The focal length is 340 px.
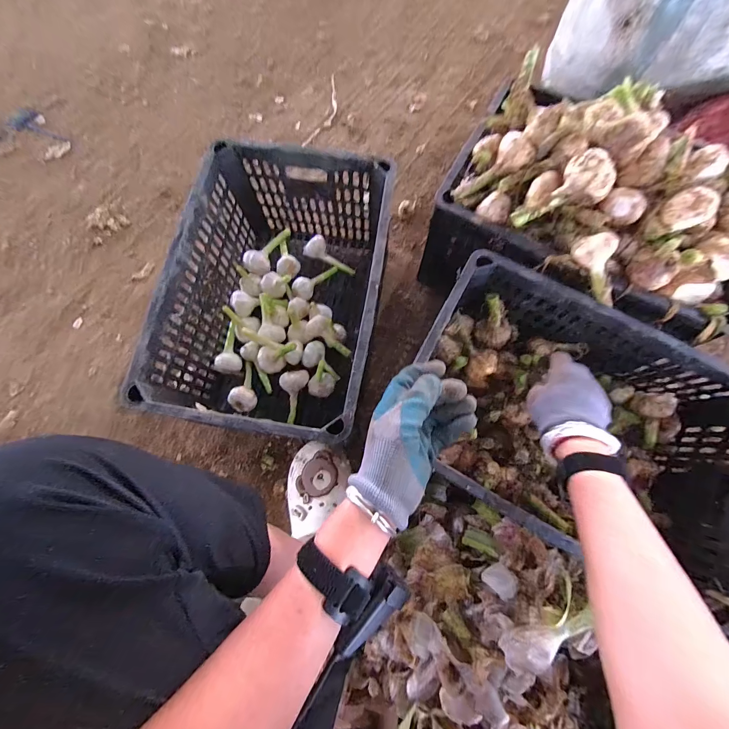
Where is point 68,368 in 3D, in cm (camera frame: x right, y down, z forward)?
(-59.7, 0.8, 67.7)

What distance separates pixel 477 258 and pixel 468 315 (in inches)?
4.55

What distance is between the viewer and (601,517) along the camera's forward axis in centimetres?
28.6

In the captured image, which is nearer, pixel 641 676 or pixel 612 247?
pixel 641 676

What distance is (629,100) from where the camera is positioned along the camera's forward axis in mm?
478

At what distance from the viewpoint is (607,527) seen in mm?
279

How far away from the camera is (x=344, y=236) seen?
0.700 m

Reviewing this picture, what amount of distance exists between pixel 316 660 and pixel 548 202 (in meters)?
0.556

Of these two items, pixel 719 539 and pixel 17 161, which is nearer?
pixel 719 539

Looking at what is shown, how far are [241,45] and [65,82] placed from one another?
0.475 meters

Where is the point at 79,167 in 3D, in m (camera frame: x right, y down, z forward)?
(-0.696, -0.479, 0.820)

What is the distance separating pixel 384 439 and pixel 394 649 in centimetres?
40.5

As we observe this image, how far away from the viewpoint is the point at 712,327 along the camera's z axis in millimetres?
436

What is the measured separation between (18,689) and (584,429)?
18.60 inches

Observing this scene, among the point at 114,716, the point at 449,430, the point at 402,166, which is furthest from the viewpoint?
the point at 402,166

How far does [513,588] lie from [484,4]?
1362 millimetres

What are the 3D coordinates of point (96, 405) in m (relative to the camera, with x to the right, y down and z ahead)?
(-0.530, 0.081, 0.665)

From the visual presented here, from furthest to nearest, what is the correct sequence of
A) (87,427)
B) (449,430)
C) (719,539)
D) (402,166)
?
(402,166) > (87,427) > (719,539) > (449,430)

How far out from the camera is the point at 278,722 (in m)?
0.236

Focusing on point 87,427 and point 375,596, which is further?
point 87,427

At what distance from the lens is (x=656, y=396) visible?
521mm

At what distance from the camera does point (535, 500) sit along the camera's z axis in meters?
0.501

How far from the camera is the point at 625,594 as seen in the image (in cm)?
24.4
